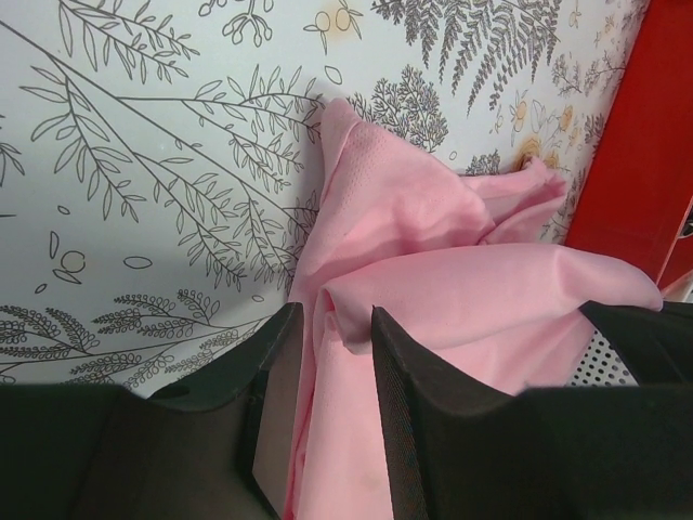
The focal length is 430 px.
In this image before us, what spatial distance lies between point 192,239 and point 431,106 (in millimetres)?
122

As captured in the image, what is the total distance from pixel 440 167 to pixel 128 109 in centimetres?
11.9

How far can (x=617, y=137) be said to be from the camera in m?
0.349

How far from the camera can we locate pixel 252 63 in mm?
125

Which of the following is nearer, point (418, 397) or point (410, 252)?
point (418, 397)

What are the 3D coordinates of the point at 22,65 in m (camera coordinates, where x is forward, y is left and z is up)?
(0.090, 0.068, 0.043)

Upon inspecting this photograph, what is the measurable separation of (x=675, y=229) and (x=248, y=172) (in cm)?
33.2

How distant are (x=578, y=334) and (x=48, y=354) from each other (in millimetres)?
296

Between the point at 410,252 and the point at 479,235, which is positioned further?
the point at 479,235

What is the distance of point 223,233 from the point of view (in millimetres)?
138

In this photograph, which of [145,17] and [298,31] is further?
[298,31]

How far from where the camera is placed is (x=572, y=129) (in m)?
0.310

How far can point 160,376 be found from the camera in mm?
141

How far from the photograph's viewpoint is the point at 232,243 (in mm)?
142

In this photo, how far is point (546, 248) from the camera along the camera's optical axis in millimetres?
223

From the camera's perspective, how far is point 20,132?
94 mm

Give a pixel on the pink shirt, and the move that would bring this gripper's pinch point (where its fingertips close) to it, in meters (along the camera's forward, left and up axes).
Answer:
[466,294], offset (0.036, -0.057, 0.005)

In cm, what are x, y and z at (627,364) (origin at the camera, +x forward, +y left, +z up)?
(26.7, -18.5, -6.4)
